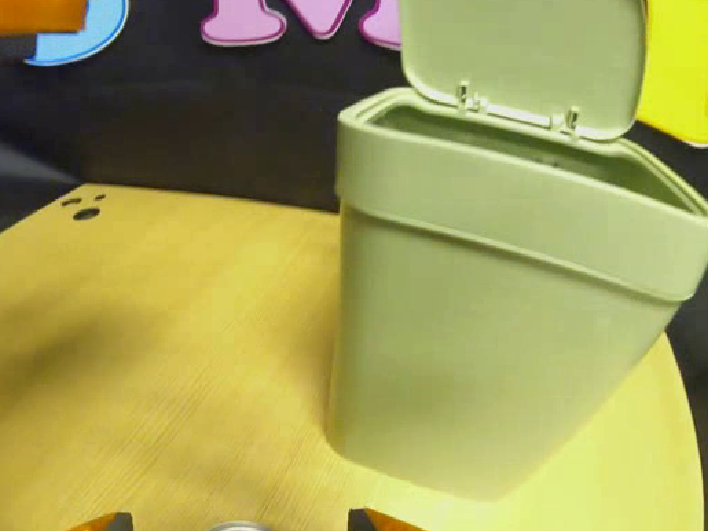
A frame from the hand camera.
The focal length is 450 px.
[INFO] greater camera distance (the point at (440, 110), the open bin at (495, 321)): point at (440, 110)
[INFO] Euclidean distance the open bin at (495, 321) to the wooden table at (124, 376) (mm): 342
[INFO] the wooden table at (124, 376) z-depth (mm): 370
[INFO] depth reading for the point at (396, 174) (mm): 193
